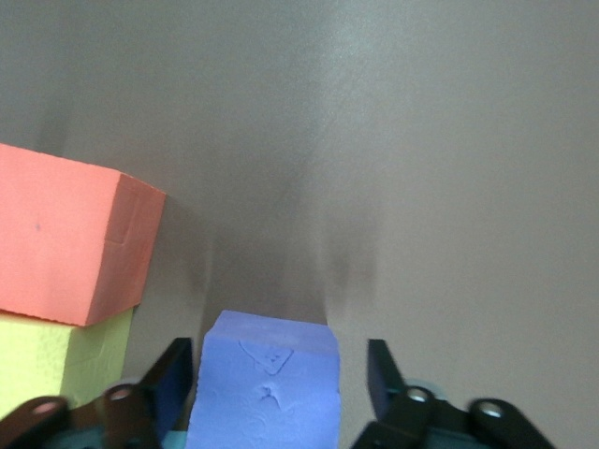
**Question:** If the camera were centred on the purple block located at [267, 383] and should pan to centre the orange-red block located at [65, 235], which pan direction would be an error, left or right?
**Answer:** Right.

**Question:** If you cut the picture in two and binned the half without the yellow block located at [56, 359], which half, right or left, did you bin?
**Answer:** Right.

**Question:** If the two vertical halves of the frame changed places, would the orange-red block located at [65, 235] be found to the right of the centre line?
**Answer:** Yes.

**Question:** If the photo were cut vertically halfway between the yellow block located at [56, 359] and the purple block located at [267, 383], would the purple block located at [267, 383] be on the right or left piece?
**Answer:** Right.

